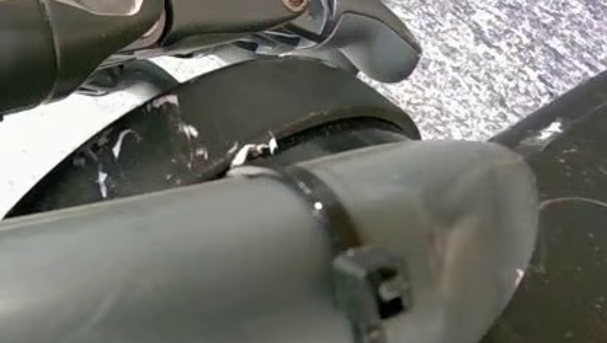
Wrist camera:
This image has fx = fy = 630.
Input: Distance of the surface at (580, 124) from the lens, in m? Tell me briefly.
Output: The surface at (580, 124) is at a depth of 0.101 m.
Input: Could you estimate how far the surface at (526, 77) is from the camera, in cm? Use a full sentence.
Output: In camera coordinates, the surface at (526, 77) has a depth of 62.5 cm.
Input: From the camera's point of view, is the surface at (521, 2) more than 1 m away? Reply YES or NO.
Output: NO.
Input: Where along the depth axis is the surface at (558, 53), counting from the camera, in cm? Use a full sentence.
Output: The camera is separated from the surface at (558, 53) by 61.0 cm.
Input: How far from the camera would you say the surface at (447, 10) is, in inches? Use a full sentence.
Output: The surface at (447, 10) appears at a camera distance of 26.4 in.
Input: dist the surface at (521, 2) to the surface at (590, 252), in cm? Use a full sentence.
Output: The direct distance between the surface at (521, 2) and the surface at (590, 252) works out to 59.6 cm.
